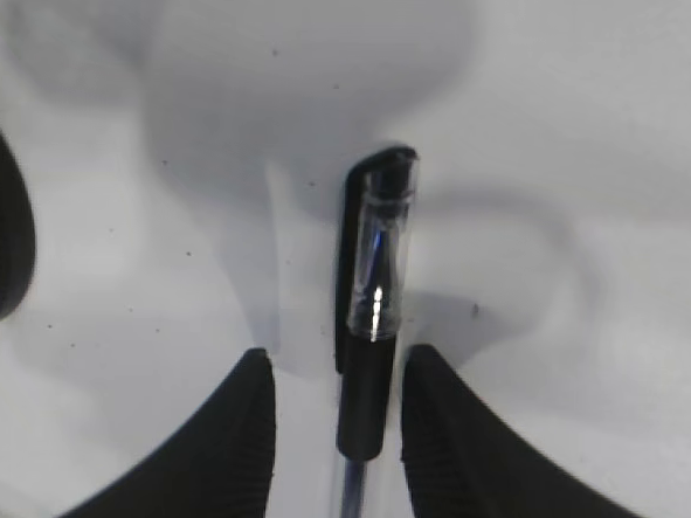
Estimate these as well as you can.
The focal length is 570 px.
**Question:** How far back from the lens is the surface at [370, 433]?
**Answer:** 4.7 in

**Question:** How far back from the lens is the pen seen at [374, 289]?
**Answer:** 4.1 in

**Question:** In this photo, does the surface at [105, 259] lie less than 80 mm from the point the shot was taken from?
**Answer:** no

